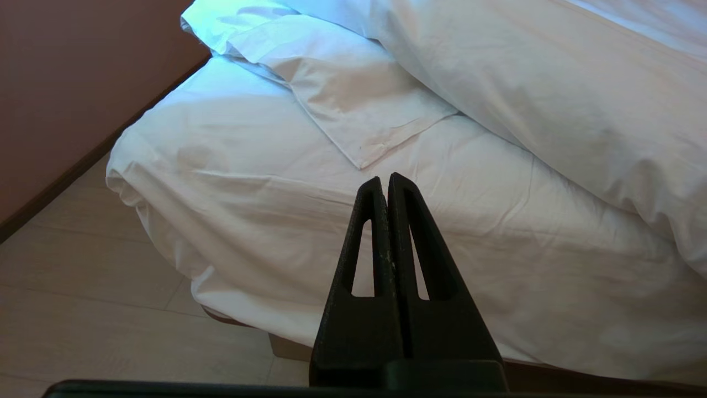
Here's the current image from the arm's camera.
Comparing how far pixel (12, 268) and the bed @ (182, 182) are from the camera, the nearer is the bed @ (182, 182).
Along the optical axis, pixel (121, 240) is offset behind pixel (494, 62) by 62 cm.
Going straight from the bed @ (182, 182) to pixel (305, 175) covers 16 cm.
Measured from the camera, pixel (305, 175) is 44 cm away.
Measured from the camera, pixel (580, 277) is 43 cm away.
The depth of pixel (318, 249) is 47 cm.
